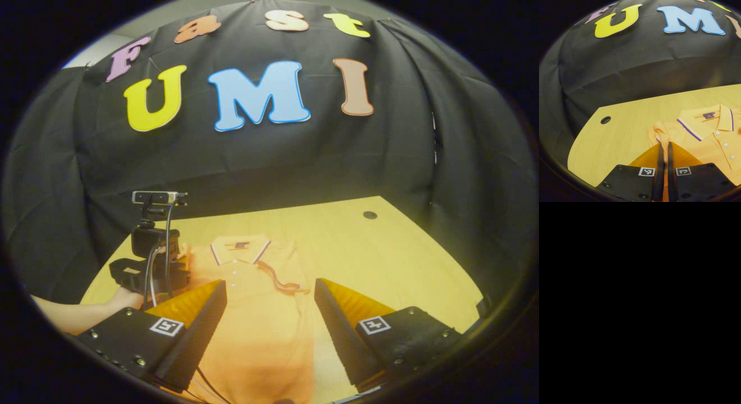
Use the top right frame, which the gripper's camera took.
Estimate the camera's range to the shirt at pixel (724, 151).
I'd estimate 9.0 centimeters.
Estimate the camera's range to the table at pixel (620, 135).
I'd estimate 26.9 centimeters.
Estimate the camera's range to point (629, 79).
I'd estimate 48.0 centimeters.
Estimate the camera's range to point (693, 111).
I'd estimate 23.0 centimeters.
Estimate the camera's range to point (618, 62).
I'd estimate 44.7 centimeters.
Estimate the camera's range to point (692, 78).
I'd estimate 39.4 centimeters.
